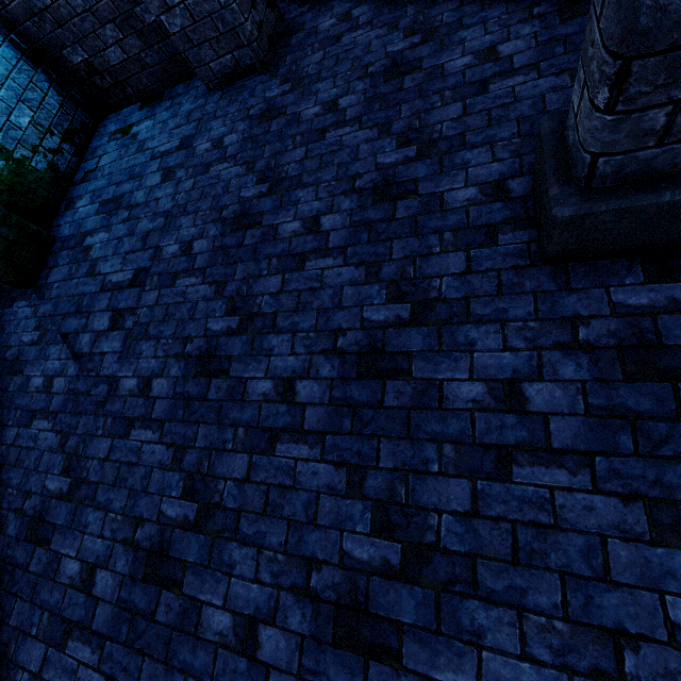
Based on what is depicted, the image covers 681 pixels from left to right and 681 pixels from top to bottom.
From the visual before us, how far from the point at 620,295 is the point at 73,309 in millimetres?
5233

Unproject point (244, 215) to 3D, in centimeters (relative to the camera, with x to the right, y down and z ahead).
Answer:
(-98, -127, 346)

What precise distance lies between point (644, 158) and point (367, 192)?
1877 millimetres

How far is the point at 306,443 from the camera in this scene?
92.1 inches

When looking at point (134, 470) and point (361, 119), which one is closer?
point (134, 470)

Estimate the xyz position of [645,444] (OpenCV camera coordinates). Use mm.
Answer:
(1498, 510, 1673)

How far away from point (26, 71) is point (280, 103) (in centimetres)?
402

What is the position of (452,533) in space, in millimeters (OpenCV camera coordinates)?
(607, 1045, 1842)

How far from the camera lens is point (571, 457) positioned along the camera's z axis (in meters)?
1.76

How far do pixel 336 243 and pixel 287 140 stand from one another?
159cm

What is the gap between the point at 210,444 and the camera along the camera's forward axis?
264 cm

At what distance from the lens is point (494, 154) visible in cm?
259

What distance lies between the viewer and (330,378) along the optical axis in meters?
2.45

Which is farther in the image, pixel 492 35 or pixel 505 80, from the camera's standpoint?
pixel 492 35

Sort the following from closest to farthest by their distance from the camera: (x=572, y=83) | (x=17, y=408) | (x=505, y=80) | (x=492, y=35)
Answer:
(x=572, y=83)
(x=505, y=80)
(x=492, y=35)
(x=17, y=408)

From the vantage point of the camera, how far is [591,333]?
1.93 m

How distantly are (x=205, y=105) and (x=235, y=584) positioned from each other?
541cm

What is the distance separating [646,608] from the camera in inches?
58.3

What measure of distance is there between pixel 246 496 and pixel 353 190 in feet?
8.54

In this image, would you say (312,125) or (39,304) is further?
(39,304)

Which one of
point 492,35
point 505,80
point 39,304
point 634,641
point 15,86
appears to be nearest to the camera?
point 634,641

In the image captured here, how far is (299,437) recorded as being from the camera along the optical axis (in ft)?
7.79

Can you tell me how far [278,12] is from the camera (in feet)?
14.7
